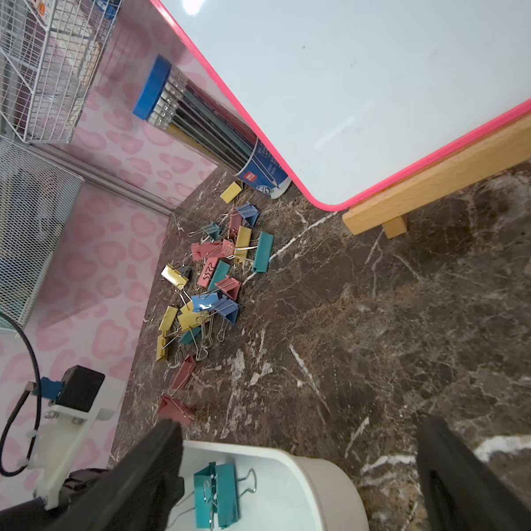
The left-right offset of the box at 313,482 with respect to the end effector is twelve millimetres to the right.
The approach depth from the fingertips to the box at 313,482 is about forty-nine millimetres.
